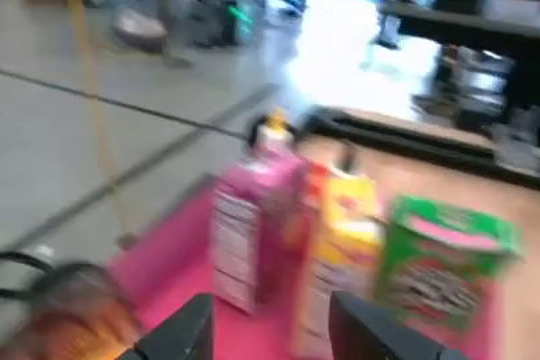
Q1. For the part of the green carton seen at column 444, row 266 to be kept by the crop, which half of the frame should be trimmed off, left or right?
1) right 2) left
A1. 2) left

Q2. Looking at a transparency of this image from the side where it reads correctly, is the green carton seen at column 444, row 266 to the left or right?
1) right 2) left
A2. 1) right

